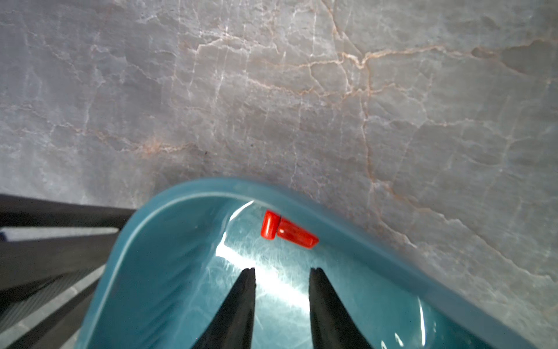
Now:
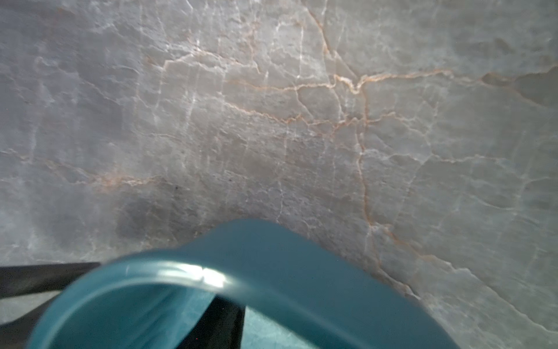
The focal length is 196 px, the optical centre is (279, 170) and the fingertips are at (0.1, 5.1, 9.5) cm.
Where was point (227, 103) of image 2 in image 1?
[251, 79]
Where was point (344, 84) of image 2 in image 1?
[351, 61]
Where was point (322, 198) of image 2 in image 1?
[330, 159]
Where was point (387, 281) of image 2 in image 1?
[387, 232]
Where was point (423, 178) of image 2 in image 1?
[419, 140]
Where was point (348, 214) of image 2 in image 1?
[353, 172]
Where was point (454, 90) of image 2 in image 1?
[447, 63]
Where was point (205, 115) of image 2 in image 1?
[231, 90]
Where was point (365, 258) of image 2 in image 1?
[368, 211]
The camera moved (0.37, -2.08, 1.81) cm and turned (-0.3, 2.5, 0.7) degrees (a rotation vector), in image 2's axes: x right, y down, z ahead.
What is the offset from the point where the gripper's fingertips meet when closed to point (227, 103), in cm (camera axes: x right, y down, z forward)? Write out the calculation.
Same point in image 1: (251, 79)
Lens distortion: small, but non-square pixels can throw off triangulation
Estimated depth ≈ 10.7 cm
Right of the camera ≈ -2.8 cm
Down from the camera ≈ -3.4 cm
From the fingertips = (right, down, depth) - fingertips = (-2.8, -3.4, 10.7) - (0.1, 5.1, 9.5) = (-2.9, -8.5, 1.2) cm
Is that point where the fingertips would close? no
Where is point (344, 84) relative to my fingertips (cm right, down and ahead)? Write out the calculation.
Same point in image 1: (351, 61)
Lens distortion: small, but non-square pixels can throw off triangulation
Estimated depth ≈ 9.7 cm
Right of the camera ≈ 3.2 cm
Down from the camera ≈ -4.0 cm
From the fingertips = (right, down, depth) - fingertips = (3.2, -4.0, 9.7) - (0.1, 5.1, 9.5) = (3.1, -9.1, 0.2) cm
Is that point where the fingertips would close? no
